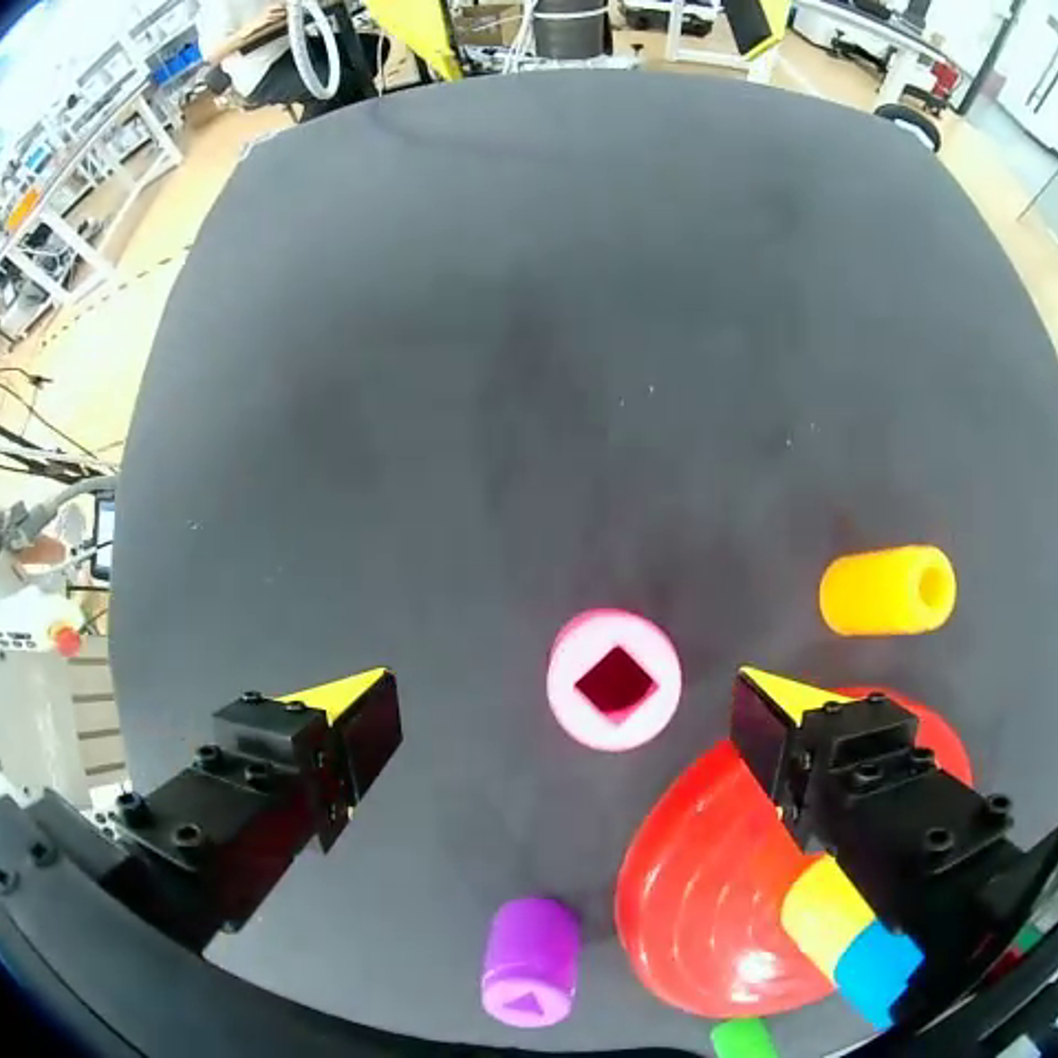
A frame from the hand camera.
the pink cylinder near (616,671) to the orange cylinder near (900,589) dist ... 3.7 inches
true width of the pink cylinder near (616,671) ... 1.3 inches
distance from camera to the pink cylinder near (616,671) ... 4.4 inches
